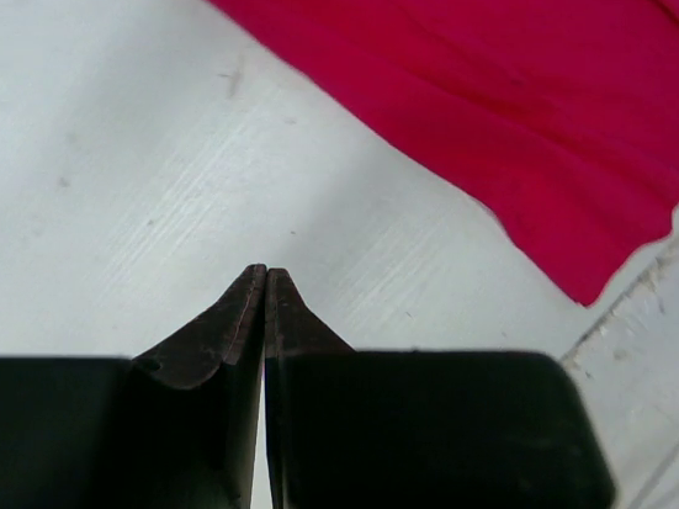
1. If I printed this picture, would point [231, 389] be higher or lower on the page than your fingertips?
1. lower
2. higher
1.
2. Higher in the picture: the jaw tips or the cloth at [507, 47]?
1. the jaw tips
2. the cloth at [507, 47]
2.
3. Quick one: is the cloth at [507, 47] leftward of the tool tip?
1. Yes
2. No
2.
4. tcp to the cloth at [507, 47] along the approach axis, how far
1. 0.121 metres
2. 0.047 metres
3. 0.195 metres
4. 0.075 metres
3.
